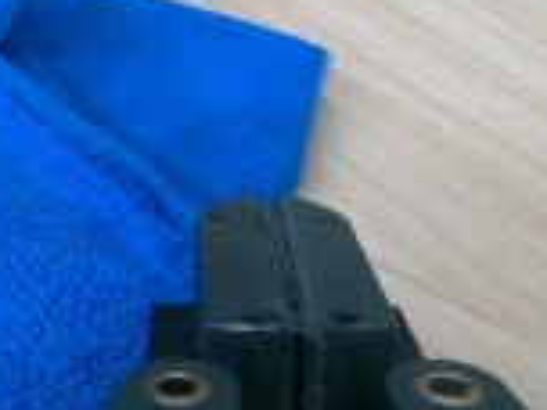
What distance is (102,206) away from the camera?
139mm

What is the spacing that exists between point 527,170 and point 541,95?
0.028 meters

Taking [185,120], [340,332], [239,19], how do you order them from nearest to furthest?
[340,332] → [185,120] → [239,19]

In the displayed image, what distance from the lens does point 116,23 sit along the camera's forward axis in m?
0.213

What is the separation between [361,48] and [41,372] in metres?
0.150

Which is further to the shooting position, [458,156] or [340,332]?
[458,156]

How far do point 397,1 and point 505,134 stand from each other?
58 mm

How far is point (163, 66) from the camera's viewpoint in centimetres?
20.6

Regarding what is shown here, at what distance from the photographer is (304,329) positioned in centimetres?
8.1

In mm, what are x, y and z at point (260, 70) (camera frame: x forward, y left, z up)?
(207, 4, 35)

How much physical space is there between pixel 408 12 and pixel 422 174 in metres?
0.062

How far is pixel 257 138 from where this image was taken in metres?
0.194

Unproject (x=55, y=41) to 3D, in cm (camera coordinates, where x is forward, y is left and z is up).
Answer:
(20.9, 5.9, 4.5)

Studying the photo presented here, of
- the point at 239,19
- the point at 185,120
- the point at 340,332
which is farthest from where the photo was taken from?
the point at 239,19

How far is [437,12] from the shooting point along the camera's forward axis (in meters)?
0.236

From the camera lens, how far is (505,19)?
0.771 ft

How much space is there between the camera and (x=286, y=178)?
189mm

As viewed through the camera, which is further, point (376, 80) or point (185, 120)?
point (376, 80)

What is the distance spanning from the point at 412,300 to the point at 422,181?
0.112 ft

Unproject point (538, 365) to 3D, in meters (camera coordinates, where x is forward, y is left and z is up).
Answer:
(0.167, -0.054, -0.033)

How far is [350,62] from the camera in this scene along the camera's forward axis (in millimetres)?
222

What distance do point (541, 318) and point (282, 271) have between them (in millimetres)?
100

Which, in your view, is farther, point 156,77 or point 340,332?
point 156,77
